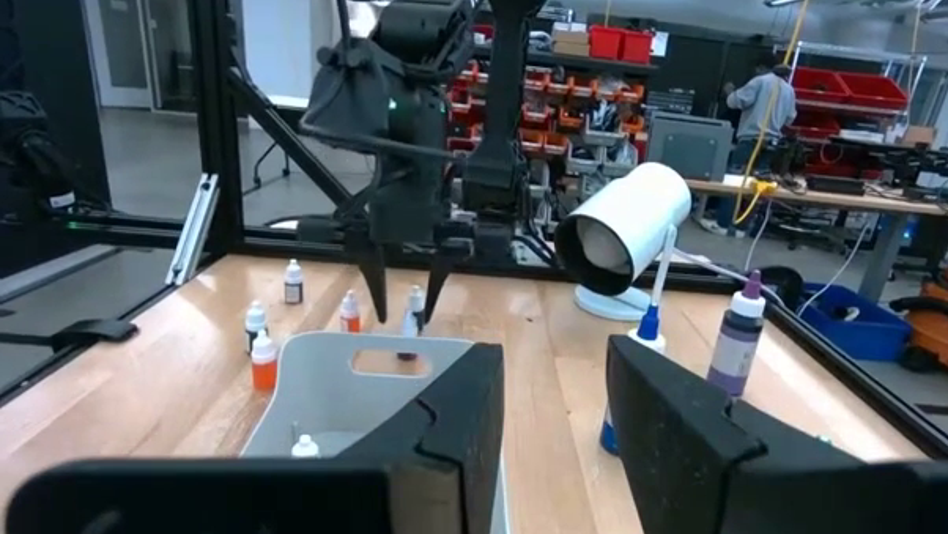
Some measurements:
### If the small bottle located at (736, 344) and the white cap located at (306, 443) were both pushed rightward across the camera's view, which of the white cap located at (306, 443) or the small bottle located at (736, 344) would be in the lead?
The small bottle

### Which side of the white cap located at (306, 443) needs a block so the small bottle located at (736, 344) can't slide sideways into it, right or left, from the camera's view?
Right

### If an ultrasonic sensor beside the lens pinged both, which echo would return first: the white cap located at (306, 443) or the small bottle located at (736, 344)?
The white cap

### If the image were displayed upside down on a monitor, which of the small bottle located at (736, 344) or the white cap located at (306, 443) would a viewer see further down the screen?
The small bottle

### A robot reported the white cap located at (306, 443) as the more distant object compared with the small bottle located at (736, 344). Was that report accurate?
No

